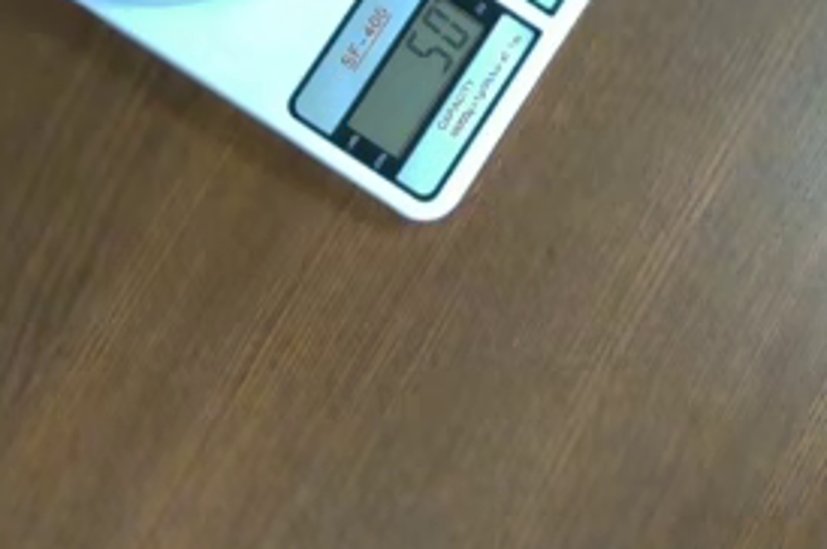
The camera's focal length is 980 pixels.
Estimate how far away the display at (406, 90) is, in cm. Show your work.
Real size ≈ 5.2 cm
Opposite edges: (371, 143), (461, 11)
Size in the image = √((461 − 371)² + (143 − 11)²) = 160 px
Depth = focal length × real size / size in the image = 980 × 5.2 / 160 = 31.9 cm
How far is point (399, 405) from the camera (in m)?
0.321
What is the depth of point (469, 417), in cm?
32.1
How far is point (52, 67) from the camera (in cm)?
33.6
